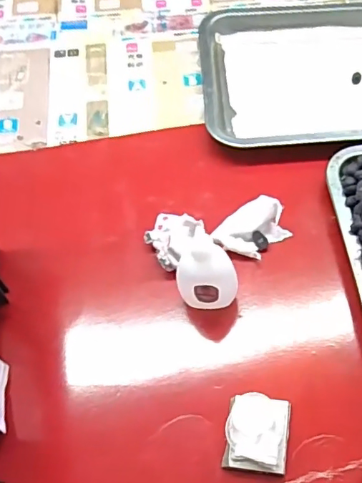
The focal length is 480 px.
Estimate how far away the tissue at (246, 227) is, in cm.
41.3
